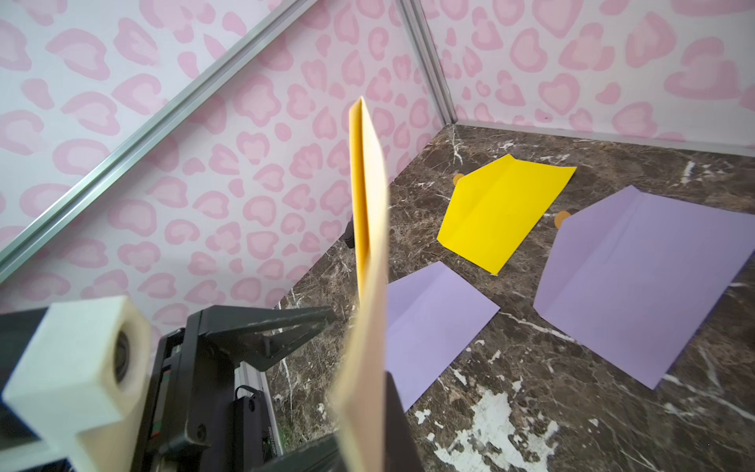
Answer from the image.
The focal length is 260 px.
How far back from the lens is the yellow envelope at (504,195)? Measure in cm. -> 47.7 centimeters.
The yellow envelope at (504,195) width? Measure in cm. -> 14.4 centimeters.
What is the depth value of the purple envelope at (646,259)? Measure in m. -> 0.317 meters.
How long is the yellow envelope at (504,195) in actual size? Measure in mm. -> 212 millimeters.
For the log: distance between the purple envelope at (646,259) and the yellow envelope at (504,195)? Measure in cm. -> 20.8 centimeters.
